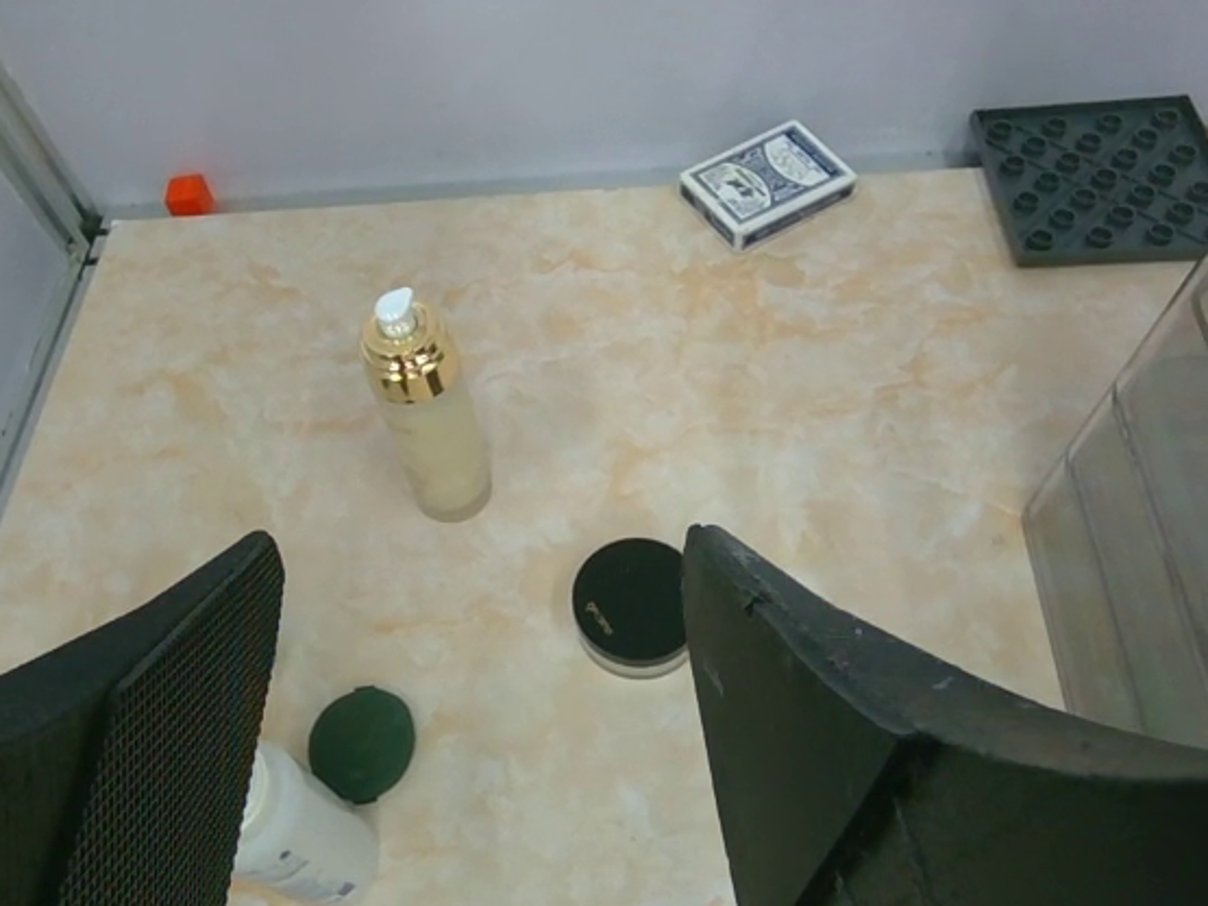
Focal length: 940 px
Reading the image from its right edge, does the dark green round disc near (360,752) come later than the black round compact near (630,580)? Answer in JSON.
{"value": "yes"}

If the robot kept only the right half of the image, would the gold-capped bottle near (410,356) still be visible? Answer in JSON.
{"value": "no"}

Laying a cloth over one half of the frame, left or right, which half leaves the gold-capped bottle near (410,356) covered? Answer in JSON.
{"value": "left"}

